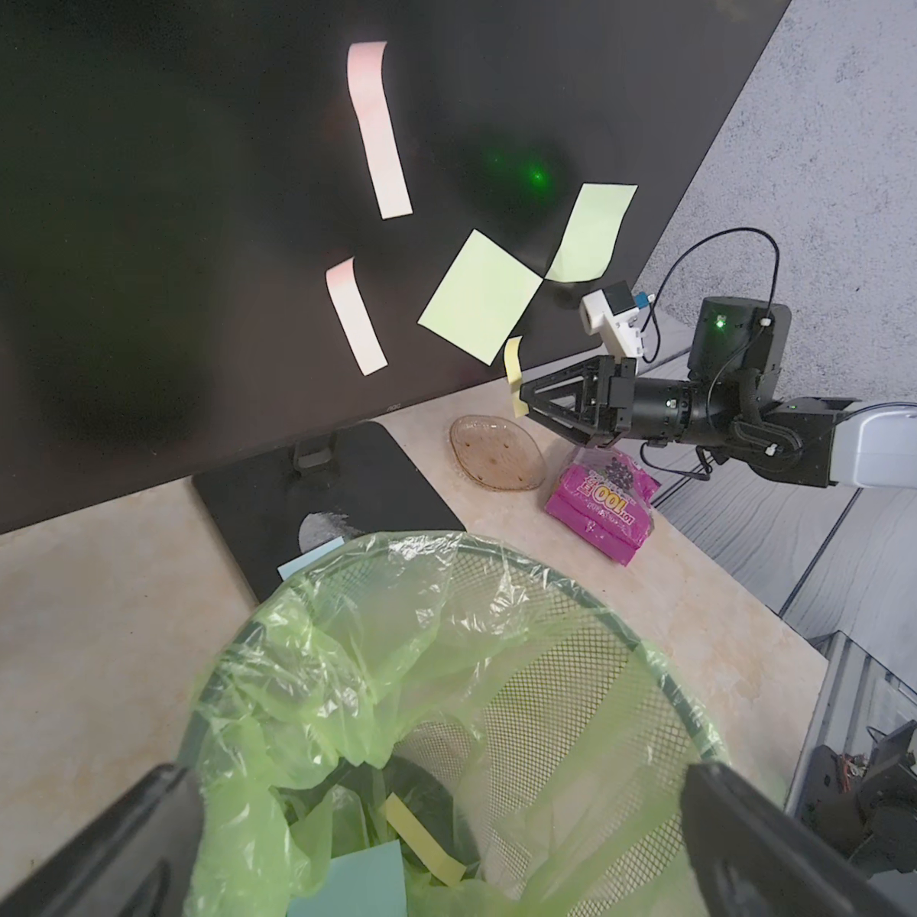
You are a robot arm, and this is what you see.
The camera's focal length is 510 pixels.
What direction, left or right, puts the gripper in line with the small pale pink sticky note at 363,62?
left
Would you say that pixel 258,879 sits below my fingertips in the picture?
yes
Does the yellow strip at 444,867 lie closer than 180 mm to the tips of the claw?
no
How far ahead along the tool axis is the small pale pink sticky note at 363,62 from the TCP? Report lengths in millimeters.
228 mm
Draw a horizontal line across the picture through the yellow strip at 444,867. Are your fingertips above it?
yes
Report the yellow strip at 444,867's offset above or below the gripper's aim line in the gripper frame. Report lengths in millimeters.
328 mm down
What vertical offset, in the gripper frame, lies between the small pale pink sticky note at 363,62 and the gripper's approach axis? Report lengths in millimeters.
139 mm up
